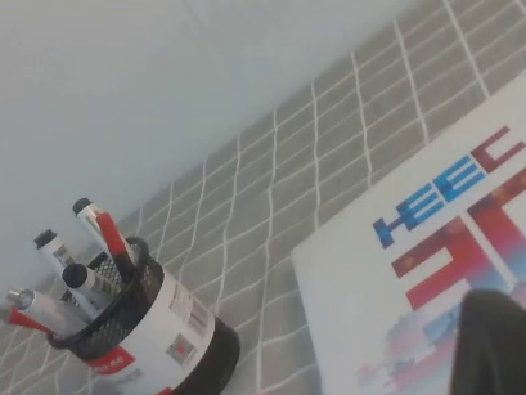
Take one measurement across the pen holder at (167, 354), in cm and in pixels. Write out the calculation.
Physical span ≈ 7.8 cm
Opposite edges: (113, 384), (184, 288)
Span in pixels = √((184 - 113)² + (384 - 288)²) = 119 px
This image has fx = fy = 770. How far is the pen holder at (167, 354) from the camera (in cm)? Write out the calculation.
Distance from the camera = focal length × physical span / span in pixels = 770 × 7.8 / 119 = 50.5 cm
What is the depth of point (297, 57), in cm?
78.5
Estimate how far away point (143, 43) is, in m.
0.787
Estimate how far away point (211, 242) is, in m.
0.685
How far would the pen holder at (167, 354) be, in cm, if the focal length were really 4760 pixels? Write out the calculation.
Distance from the camera = focal length × physical span / span in pixels = 4760 × 7.8 / 119 = 312.0 cm
